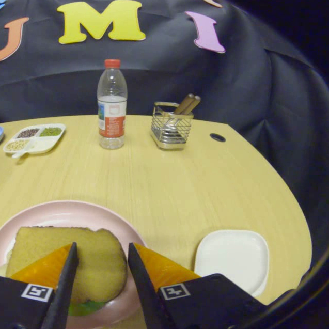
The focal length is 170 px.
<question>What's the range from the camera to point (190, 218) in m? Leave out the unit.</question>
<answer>0.254</answer>
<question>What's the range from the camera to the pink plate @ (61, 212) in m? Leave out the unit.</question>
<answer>0.180</answer>
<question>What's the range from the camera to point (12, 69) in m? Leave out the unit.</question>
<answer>0.357</answer>
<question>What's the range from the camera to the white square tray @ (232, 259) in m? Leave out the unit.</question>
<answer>0.194</answer>
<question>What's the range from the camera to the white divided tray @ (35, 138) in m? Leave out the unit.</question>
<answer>0.319</answer>
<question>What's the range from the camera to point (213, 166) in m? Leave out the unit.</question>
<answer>0.391</answer>
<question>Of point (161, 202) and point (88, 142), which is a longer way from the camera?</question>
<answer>point (88, 142)</answer>
